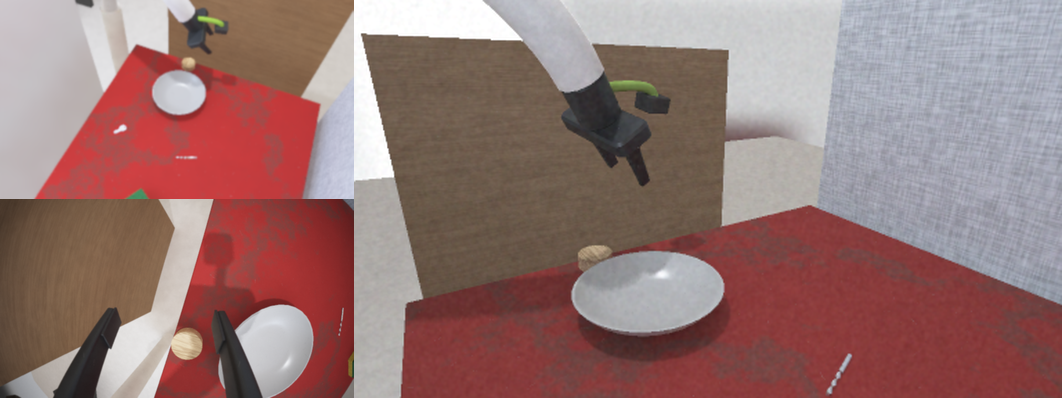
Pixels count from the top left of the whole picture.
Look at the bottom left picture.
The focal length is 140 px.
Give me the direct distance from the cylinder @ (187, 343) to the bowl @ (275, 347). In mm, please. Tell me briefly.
roughly 163 mm

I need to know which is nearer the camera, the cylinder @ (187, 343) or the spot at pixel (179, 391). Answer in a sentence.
The cylinder @ (187, 343) is closer to the camera.

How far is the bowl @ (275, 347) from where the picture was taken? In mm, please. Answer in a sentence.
The camera is 196 mm from the bowl @ (275, 347).

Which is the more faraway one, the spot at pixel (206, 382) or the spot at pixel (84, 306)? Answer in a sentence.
It would be the spot at pixel (84, 306).

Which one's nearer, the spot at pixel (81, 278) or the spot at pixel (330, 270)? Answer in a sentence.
The spot at pixel (330, 270) is closer.

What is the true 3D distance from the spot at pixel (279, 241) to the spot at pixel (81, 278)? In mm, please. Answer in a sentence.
My estimate is 517 mm.

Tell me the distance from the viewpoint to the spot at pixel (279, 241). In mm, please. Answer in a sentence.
The camera is 182 mm from the spot at pixel (279, 241).

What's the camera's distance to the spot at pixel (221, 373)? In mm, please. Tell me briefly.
Roughly 192 mm from the viewpoint.

